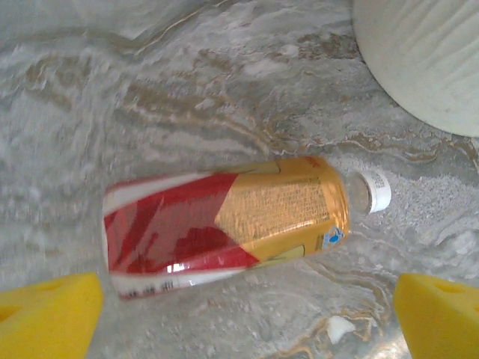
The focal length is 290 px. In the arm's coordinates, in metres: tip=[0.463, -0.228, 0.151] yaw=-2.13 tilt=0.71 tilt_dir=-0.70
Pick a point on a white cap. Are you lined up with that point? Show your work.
White cap: at (376, 181)
Spot straight below the gripper: (231, 275)
Error right in the image ≈ 0.099 m
Error up in the image ≈ 0.059 m
Image right, in the arm's axes = (cos(yaw), sin(yaw)) = (cos(-2.13), sin(-2.13)) = (-0.531, -0.848)
Image up, in the arm's axes = (-sin(yaw), cos(yaw)) = (0.848, -0.531)
Move = error right * image right + error up * image up = 0.099 * (-0.531, -0.848) + 0.059 * (0.848, -0.531) = (-0.003, -0.115) m
Target = tip + move = (0.463, -0.228) + (-0.003, -0.115) = (0.460, -0.343) m
Distance to move = sqrt((-0.003)^2 + (-0.115)^2) = 0.115 m
Lined up (within 0.02 m)? 0.115 >= 0.02, so no
